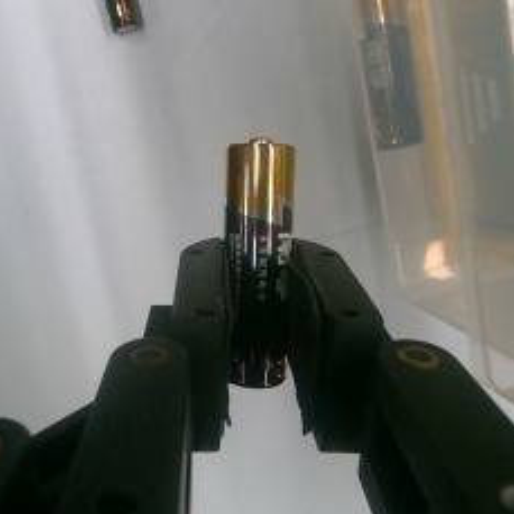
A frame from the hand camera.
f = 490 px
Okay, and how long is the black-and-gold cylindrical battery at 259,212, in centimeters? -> Probably 5.3 cm.
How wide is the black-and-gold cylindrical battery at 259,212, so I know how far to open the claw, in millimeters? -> That'd be about 12 mm.
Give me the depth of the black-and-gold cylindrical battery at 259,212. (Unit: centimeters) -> Somewhere near 9.8 cm.
